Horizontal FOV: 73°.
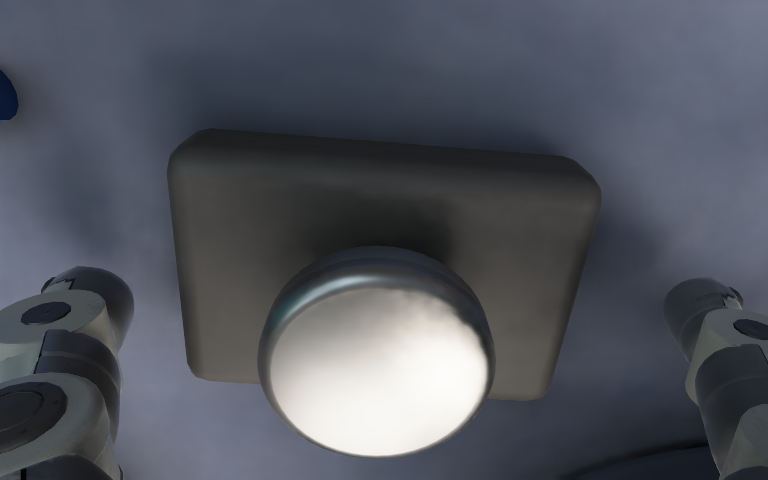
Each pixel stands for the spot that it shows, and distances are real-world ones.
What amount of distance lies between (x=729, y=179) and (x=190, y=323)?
175mm

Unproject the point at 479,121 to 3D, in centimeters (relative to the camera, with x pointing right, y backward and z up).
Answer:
(2.9, -15.8, 3.6)

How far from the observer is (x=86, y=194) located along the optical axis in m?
0.168

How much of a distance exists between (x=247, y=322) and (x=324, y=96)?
0.071 m

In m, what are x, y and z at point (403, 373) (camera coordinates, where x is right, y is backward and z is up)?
(0.004, -0.118, -0.030)

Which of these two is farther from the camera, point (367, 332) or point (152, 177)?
point (152, 177)

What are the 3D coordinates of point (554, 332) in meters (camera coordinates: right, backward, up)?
(0.051, -0.156, -0.028)

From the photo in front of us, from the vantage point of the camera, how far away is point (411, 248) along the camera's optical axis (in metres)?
0.143

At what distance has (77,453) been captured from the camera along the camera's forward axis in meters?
0.087

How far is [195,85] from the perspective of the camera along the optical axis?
0.153m

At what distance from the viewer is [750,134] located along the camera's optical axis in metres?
0.159

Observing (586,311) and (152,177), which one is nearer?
(152,177)

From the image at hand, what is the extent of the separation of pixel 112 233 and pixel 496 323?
5.10 inches

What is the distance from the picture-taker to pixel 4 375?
4.43 inches

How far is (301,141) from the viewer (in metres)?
0.146

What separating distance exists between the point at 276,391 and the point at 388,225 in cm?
5.1

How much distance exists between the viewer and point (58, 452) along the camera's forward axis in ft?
0.281

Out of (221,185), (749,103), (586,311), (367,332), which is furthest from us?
(586,311)

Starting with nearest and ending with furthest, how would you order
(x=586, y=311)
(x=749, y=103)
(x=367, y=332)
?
(x=367, y=332) → (x=749, y=103) → (x=586, y=311)

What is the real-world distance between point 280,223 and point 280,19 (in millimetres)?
58

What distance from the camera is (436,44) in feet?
0.486

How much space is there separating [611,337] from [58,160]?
0.199 meters
